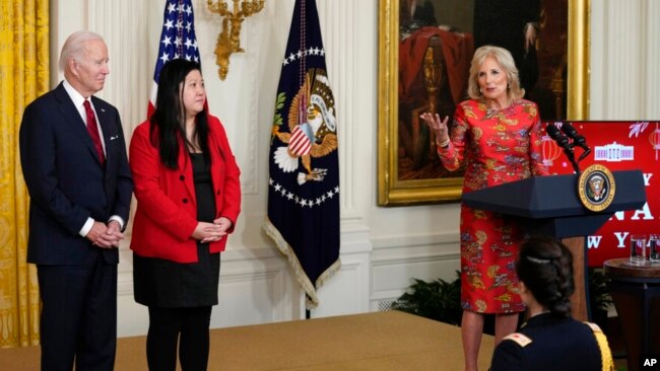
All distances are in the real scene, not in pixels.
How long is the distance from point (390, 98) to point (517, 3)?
1596 millimetres

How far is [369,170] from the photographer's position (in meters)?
7.62

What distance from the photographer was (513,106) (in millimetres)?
4996

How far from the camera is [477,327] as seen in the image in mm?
5004

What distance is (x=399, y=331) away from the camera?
675cm

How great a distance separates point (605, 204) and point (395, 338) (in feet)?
8.57

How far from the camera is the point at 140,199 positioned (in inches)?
184

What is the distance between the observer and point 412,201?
7805 mm

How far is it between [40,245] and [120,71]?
233 cm

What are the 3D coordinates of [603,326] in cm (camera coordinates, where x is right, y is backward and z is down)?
(215, -777, 111)

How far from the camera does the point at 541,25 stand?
8.49 metres

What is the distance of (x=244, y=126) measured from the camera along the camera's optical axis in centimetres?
695

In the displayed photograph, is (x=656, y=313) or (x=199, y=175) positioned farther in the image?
(x=656, y=313)

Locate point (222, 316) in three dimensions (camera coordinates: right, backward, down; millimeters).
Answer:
(-753, -6941, 925)

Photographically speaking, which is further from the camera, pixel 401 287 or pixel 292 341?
pixel 401 287

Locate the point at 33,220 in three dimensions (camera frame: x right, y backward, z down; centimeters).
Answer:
(-131, -436, 15)

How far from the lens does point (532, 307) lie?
3.03 m

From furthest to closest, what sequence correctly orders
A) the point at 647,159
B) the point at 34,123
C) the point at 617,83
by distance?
the point at 617,83 → the point at 647,159 → the point at 34,123

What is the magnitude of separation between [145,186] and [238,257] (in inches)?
93.5

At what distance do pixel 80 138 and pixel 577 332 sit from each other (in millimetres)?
2378

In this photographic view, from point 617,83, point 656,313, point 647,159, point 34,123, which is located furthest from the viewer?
point 617,83

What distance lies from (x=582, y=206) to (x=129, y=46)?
11.2 ft

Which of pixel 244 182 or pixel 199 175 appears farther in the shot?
pixel 244 182
